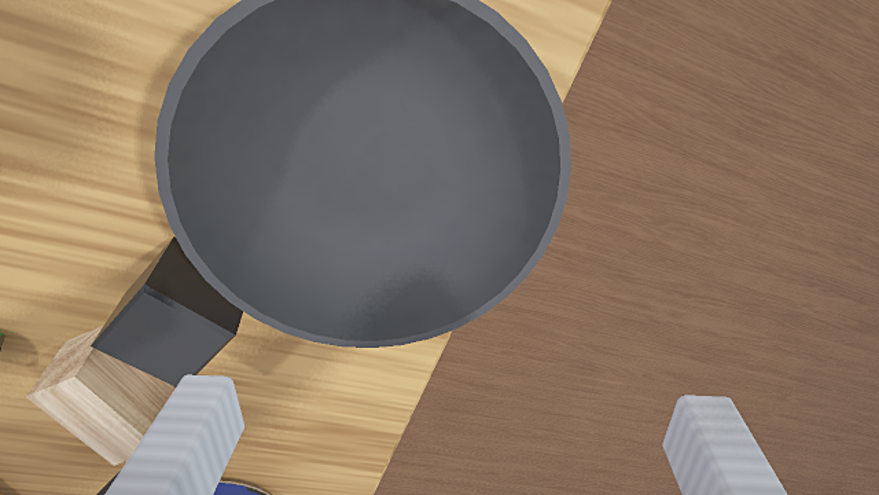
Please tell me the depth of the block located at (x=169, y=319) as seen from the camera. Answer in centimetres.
15.4 cm

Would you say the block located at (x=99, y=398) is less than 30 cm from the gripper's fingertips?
yes

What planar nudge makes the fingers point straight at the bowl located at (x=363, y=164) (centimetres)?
left by 3.1 cm, up by 1.3 cm

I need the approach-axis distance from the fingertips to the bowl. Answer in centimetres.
8.9 cm

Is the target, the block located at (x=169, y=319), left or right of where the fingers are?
left

